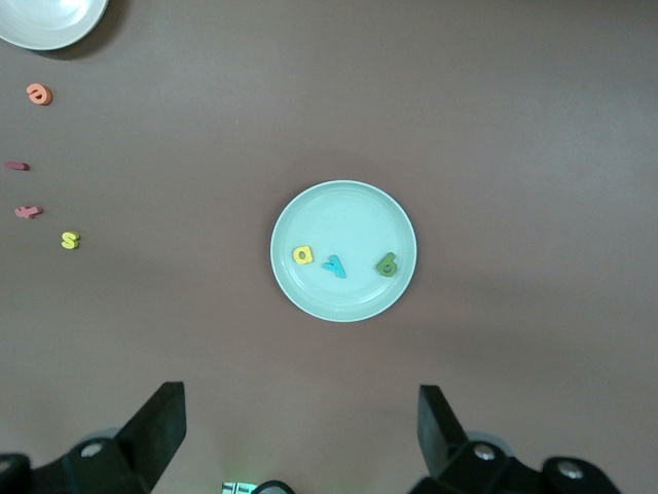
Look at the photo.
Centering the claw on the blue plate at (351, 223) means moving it 0.041 m to the right and 0.049 m up.
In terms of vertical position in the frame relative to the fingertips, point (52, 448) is further down.
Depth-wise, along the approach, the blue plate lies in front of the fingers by 0.395 m.
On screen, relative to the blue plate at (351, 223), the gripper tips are lower.
